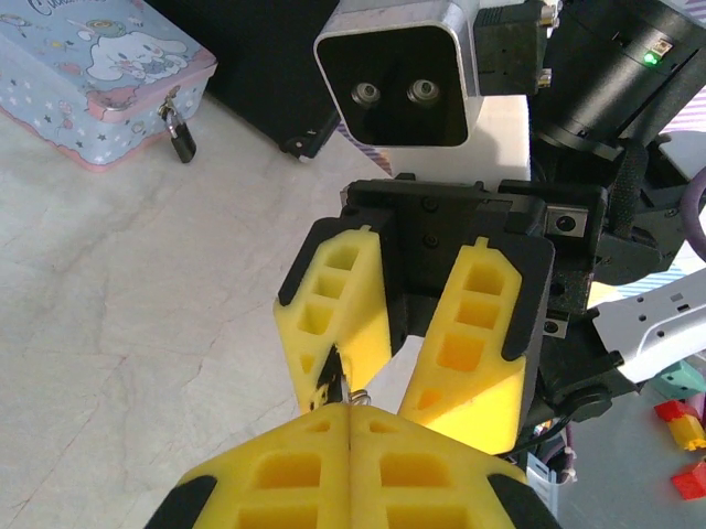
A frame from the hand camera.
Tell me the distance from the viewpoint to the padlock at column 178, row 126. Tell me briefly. 433 millimeters.
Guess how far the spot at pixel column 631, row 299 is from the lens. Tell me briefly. Its depth is about 373 millimeters.
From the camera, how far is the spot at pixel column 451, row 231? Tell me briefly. 154 millimeters or so.
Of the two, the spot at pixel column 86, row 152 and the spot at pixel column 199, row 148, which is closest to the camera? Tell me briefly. The spot at pixel column 86, row 152 is closer.
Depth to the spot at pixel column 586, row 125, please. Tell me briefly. I'd estimate 180 millimeters.
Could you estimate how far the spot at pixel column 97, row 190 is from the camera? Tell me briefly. Around 376 millimeters.
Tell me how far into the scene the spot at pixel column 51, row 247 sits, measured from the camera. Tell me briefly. I'd estimate 324 millimeters.
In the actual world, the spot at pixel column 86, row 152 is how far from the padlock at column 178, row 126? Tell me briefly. That's roughly 94 millimeters.
